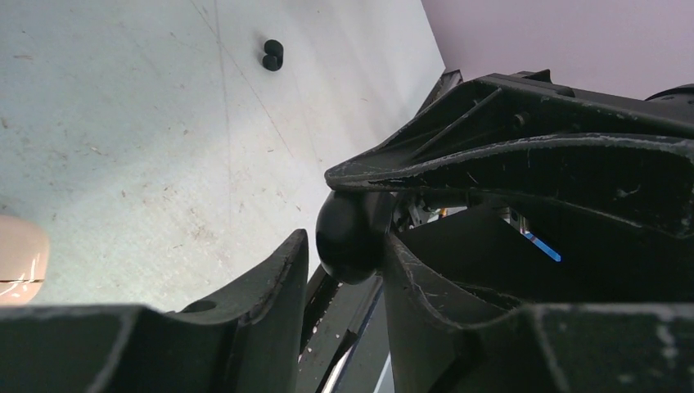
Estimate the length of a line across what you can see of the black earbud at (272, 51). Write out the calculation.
True size ≈ 2.6 cm
Opposite edges: (272, 39), (272, 70)
Size in the image = 70 - 39 = 31 px
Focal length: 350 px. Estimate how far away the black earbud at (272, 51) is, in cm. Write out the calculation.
Depth = focal length * true size / size in the image = 350 * 2.6 / 31 = 29.4 cm
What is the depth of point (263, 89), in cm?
30.8
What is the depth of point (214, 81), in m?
0.270
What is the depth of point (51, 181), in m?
0.187
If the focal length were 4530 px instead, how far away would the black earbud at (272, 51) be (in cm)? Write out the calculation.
Depth = focal length * true size / size in the image = 4530 * 2.6 / 31 = 379.9 cm
